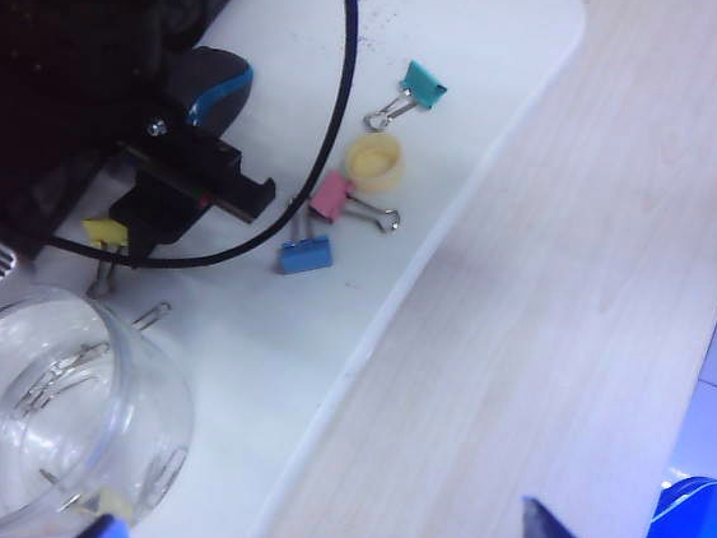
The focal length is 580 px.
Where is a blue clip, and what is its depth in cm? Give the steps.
Pixel: (310, 254)
Endpoints: (279, 259), (330, 250)
Span in pixels = √((330 − 279)² + (259 − 250)²) = 52 px
Real span ≈ 2.7 cm
Distance = focal length × real span ÷ span in pixels = 580 × 2.7 ÷ 52 = 30.1 cm
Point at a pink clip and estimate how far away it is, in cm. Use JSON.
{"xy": [327, 203], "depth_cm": 31.3}
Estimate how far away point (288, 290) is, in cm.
30.1
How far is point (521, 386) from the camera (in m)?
0.322
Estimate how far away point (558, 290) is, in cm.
34.4
